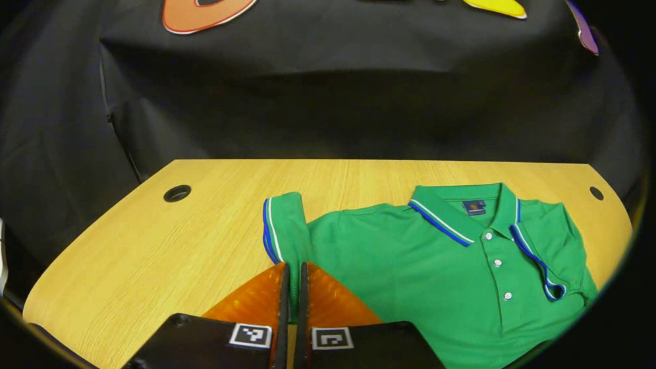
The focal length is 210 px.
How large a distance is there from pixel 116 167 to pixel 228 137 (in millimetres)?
415

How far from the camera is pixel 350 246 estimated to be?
0.197 meters

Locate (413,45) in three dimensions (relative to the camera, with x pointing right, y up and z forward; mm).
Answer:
(141, 233, 236)

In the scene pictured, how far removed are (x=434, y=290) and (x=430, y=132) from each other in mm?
292

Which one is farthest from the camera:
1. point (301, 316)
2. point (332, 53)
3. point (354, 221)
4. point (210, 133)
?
point (210, 133)

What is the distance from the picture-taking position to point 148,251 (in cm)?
18.7

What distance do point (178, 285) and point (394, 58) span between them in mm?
434

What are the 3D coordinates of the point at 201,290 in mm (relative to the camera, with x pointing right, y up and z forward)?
(-116, -118, 152)

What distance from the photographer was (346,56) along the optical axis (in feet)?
0.872

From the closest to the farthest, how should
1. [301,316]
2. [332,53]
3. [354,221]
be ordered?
[301,316] < [354,221] < [332,53]

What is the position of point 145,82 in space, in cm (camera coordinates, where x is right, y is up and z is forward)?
(-41.0, 27.4, 29.4)

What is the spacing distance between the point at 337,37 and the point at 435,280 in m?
0.364

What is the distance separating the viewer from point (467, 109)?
0.284 m

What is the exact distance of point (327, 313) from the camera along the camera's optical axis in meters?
0.081

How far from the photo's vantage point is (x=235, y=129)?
1.254 feet

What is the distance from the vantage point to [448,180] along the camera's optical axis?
28.4cm

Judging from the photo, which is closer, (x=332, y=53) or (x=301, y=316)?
(x=301, y=316)

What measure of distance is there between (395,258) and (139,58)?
63.6 cm

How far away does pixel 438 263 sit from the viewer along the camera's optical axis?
0.162 m

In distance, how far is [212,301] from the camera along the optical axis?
14.2cm

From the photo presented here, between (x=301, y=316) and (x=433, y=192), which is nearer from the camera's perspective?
(x=301, y=316)

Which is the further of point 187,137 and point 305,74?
point 187,137

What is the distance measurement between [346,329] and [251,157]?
0.417 meters
